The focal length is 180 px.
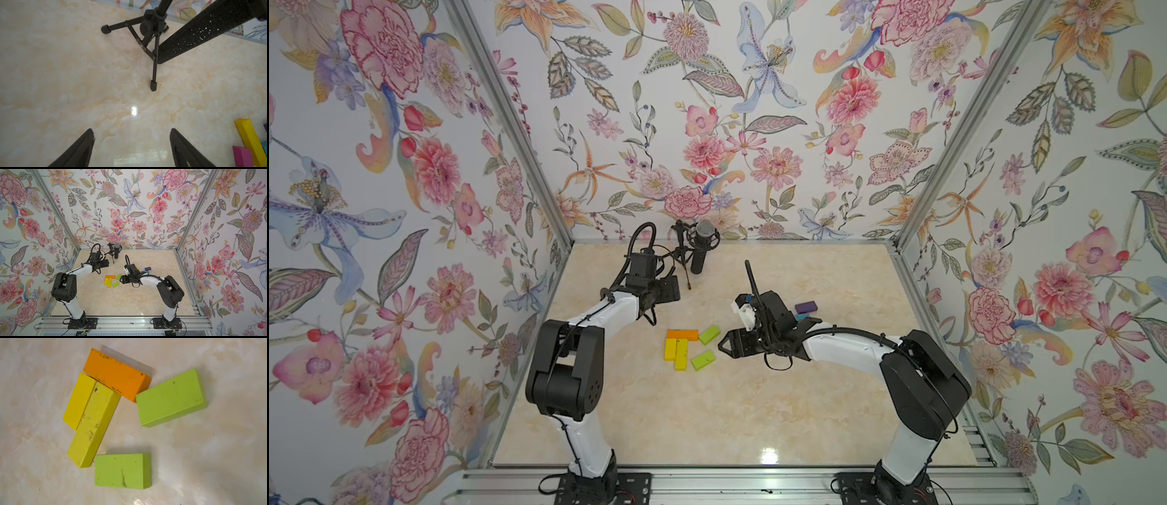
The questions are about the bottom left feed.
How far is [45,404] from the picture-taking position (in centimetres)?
28.9

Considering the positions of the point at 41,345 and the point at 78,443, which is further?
the point at 41,345

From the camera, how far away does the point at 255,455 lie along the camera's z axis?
12.2cm

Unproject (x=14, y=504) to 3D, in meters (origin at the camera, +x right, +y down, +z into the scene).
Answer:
(-0.183, 0.122, 0.297)

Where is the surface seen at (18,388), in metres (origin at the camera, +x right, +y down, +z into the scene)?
(-0.198, -0.053, 0.344)

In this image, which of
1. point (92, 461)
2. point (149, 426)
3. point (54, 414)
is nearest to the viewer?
point (149, 426)

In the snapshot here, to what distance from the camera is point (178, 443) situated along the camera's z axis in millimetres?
159

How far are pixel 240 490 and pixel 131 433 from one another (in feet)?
0.366

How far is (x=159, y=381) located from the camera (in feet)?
0.592

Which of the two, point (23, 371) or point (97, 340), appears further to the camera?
point (23, 371)

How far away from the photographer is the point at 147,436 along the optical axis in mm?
179

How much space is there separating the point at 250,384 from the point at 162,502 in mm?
119

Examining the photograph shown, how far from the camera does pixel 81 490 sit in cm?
22.0

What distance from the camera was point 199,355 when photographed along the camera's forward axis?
161 mm

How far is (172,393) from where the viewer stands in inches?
6.07

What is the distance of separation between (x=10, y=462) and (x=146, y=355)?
284mm

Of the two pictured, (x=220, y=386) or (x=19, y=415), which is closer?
(x=220, y=386)

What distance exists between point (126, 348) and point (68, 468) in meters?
0.156

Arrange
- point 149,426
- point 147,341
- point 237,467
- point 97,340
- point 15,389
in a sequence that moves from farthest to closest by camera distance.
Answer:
point 15,389, point 97,340, point 147,341, point 149,426, point 237,467

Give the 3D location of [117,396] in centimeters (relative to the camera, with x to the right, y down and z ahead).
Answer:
(-1.7, -2.5, 20.1)

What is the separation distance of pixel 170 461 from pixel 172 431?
1.01 inches

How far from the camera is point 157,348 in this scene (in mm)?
187

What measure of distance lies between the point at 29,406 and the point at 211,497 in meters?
0.301
